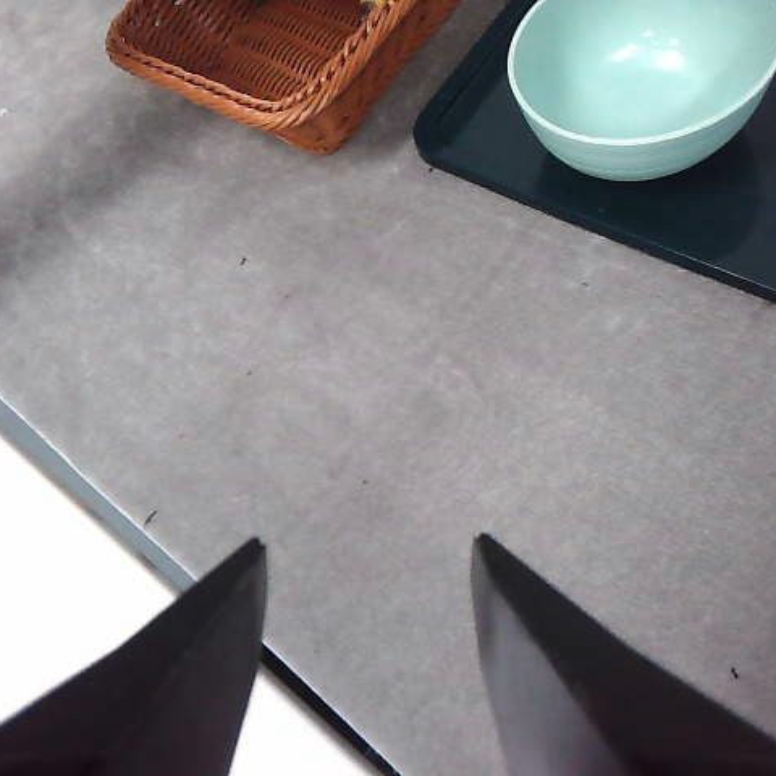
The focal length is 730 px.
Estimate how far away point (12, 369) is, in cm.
45.9
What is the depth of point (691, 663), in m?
0.276
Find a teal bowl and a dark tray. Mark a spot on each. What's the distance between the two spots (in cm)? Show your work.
Teal bowl: pixel (631, 88), depth: about 39.0 cm
Dark tray: pixel (767, 217), depth: about 33.8 cm
Gap in the image plane: about 9.2 cm
Depth gap = 39.0 - 33.8 = 5.2 cm
Straight-line distance = sqrt(gap in the image plane^2 + depth gap^2) = sqrt(9.2^2 + 5.2^2) = 10.6 cm
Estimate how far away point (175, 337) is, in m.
0.428
